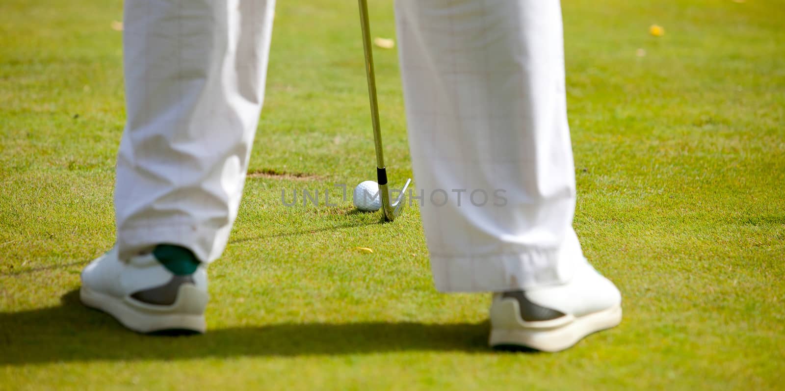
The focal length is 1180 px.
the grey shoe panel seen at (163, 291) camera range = 5.3 feet
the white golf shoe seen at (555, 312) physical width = 0.3 feet
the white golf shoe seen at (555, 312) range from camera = 5.3 feet
